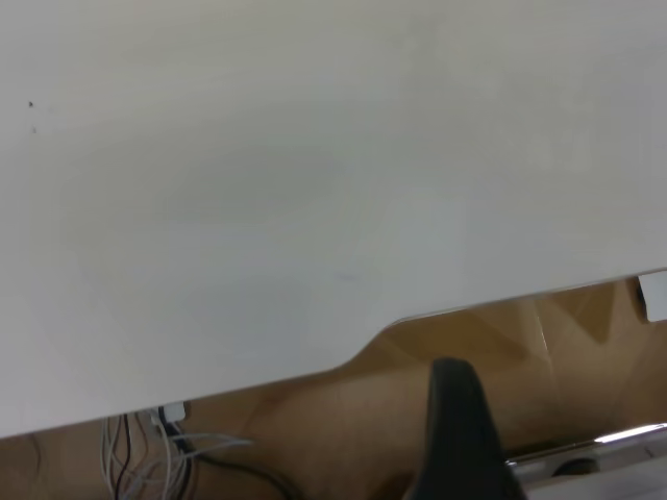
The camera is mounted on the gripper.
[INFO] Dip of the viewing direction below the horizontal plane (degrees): 77°
